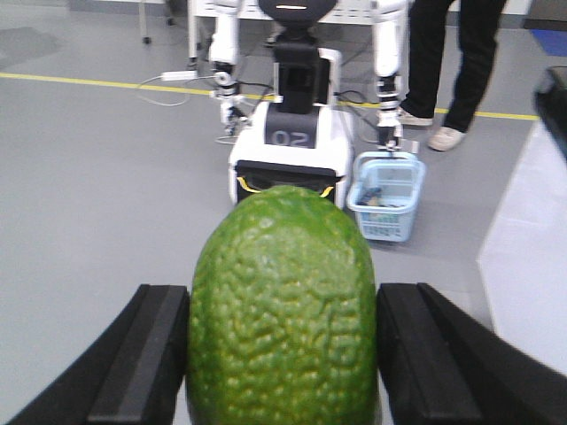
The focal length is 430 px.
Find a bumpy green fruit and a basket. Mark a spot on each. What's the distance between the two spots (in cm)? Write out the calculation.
Bumpy green fruit: at (283, 310), depth ≈ 9.9 cm
Basket: at (386, 227), depth ≈ 159.8 cm
Gap in the image plane ≈ 39.1 cm
Depth gap = 159.8 − 9.9 = 149.9 cm
Total distance = √(gap in the image plane² + depth gap²) = √(39.1² + 149.9²) = 154.9 cm
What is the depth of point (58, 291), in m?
1.549
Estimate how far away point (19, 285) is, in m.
1.570
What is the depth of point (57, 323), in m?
1.443
